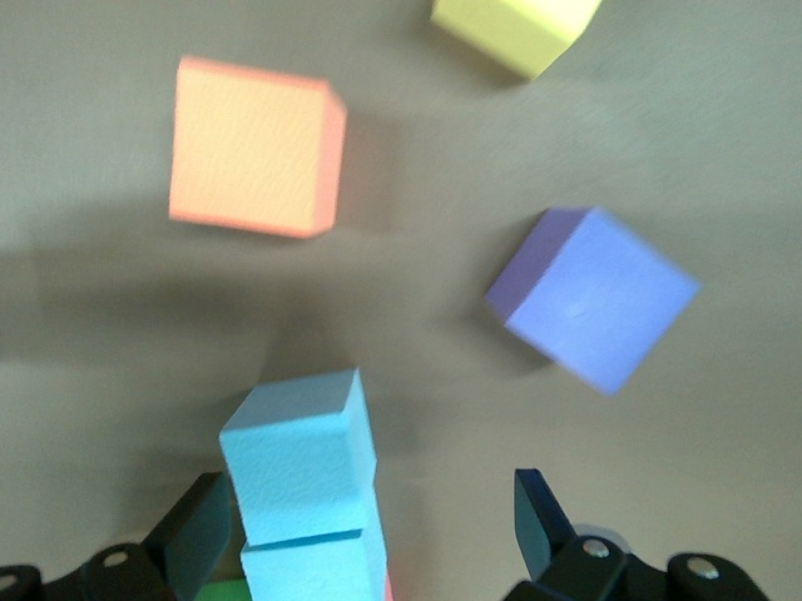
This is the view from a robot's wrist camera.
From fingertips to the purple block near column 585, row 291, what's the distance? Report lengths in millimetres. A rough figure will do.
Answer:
About 119 millimeters.
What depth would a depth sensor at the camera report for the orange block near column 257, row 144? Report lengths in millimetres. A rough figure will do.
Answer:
Maybe 194 millimeters.
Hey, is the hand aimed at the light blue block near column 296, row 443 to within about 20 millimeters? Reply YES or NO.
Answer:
NO
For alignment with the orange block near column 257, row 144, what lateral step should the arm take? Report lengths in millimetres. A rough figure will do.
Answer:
Best guess: 47 millimeters to the left.
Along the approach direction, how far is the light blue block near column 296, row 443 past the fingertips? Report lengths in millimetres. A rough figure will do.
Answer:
The light blue block near column 296, row 443 is 54 millimeters ahead.
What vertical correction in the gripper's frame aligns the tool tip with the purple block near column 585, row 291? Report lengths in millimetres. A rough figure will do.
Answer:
The gripper should go 59 millimeters up.
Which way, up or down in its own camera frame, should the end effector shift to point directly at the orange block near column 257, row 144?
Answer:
Nudge it up.
